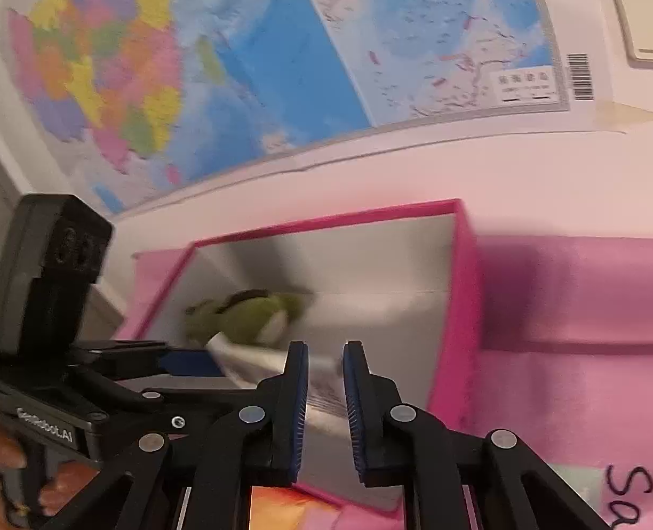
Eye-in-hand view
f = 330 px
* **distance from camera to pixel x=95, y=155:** 17.2 in
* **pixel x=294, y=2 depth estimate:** 6.4 in
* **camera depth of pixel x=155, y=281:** 21.0 in
